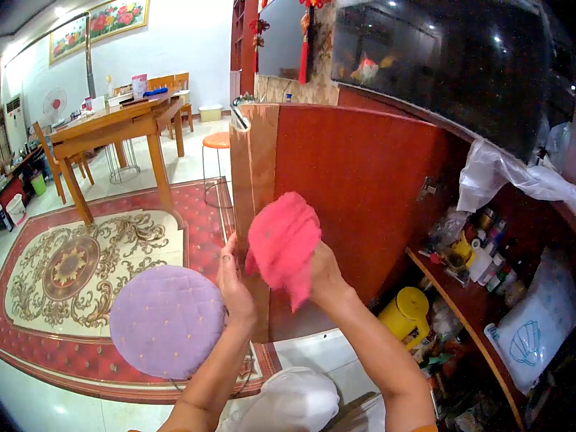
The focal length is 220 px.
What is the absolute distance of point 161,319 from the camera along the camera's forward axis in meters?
0.365

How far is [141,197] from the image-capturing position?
4.214 ft

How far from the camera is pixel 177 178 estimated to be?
1581 mm

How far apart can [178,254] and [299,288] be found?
0.954m

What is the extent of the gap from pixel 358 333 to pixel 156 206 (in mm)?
1378

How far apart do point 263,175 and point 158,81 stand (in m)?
2.469

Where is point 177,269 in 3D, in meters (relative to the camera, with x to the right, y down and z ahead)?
(-0.271, 0.132, 0.481)

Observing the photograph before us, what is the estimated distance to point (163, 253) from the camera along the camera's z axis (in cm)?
100.2

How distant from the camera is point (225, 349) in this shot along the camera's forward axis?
285mm

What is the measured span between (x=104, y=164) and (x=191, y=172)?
2.719 ft

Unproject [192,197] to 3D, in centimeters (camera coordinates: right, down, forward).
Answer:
(-62.9, -12.3, 136.7)

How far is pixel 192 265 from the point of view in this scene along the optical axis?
99.1 centimetres

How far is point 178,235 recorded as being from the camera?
1115 mm

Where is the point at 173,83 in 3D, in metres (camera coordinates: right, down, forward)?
(-1.305, -1.513, 1.945)

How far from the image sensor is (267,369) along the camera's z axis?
651mm

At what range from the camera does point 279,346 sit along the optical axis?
706mm
